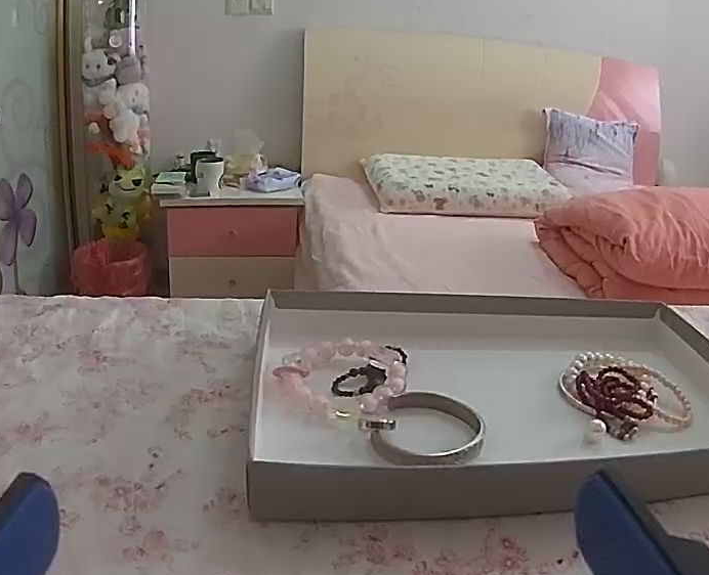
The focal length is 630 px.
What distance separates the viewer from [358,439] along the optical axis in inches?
13.66

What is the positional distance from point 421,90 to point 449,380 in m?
2.014

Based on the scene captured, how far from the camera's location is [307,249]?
6.206 ft

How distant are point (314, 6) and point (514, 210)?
104.3cm

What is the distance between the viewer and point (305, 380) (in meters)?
0.406

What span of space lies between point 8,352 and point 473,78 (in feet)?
7.090

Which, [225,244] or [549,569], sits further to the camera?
[225,244]

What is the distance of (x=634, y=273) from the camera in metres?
1.268

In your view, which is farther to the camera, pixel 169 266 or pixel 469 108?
pixel 469 108

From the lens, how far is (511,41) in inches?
89.89

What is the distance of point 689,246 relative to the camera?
1.261 m

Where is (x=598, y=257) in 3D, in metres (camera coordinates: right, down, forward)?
(0.597, -0.076, 1.456)

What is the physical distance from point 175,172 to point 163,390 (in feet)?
6.266

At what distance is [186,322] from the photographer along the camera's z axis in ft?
1.571

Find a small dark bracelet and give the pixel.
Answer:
[361, 378]

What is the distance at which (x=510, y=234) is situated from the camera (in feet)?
6.009

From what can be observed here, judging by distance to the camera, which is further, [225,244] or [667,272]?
[225,244]

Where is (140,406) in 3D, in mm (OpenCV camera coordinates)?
(-129, 72, 361)
